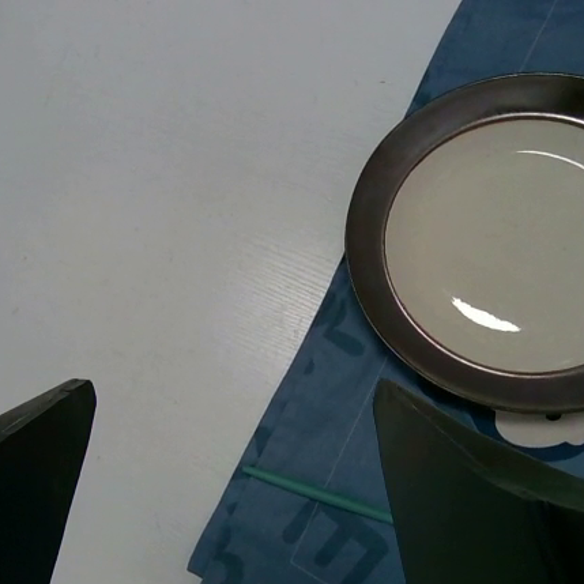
Input: At what distance from the camera does the thin green stick appear?
Output: 13.7 inches.
Input: Where in the image do you see the round dark-rimmed plate, and how far from the camera (in inches)?
Output: (528,238), 13.6 inches
